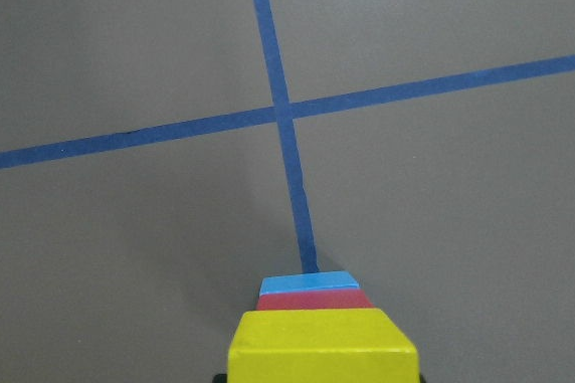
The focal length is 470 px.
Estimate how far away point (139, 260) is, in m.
0.276
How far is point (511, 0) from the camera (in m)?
0.295
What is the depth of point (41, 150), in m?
0.282
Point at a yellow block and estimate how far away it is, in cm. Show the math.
Position in the image: (308, 345)
Opposite edges: (231, 345), (413, 345)
Size in pixels = 413 - 231 = 182 px
Physical size: about 5.4 cm
Distance = focal length * physical size / size in pixels = 470 * 5.4 / 182 = 13.9 cm
